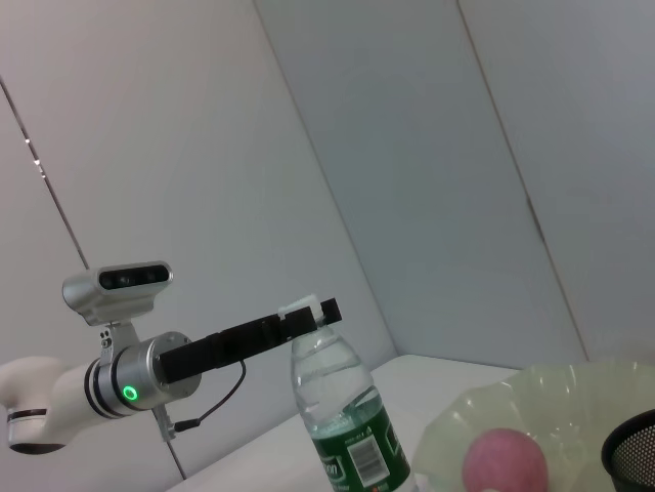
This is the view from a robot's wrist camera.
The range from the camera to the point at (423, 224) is 31.7in.
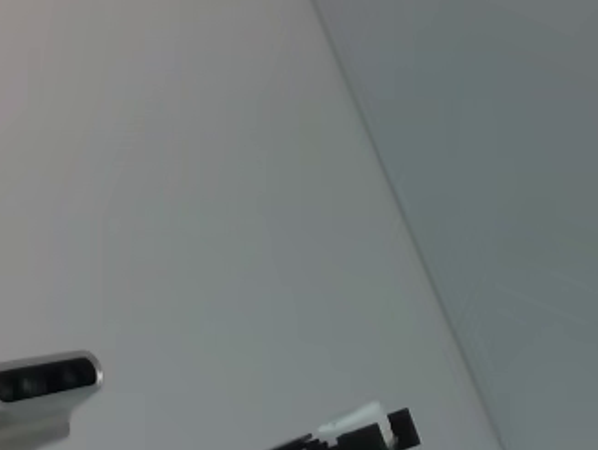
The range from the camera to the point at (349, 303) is 37.6in.
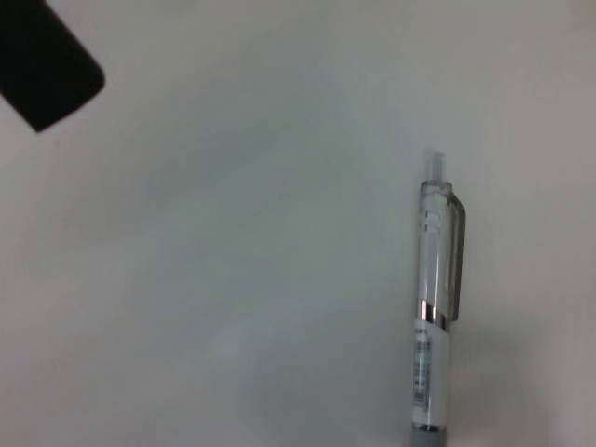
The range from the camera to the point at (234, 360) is 7.9in.
